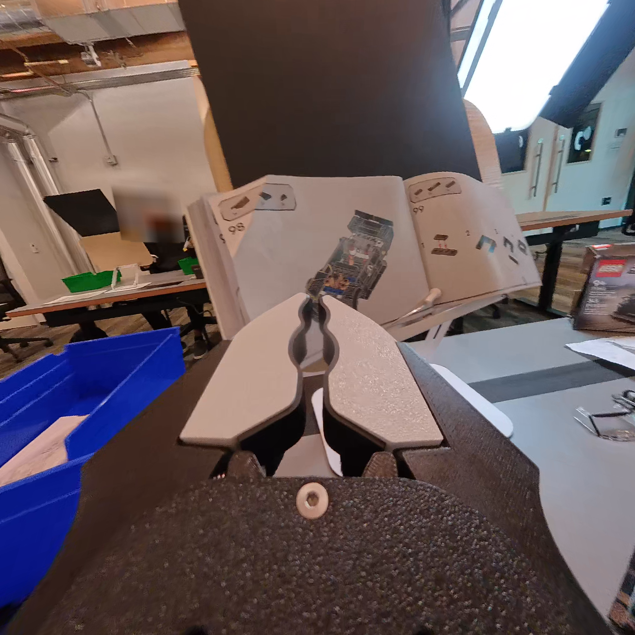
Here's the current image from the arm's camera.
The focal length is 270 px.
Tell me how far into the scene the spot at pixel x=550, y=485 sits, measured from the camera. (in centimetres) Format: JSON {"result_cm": 25.0}
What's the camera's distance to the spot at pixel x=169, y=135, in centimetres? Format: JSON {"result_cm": 374.6}
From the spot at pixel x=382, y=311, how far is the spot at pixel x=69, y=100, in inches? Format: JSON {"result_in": 216.4}
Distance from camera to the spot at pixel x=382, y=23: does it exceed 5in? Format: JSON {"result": true}
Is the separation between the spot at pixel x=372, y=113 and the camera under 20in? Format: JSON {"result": true}
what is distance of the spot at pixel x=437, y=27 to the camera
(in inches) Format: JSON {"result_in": 10.8}
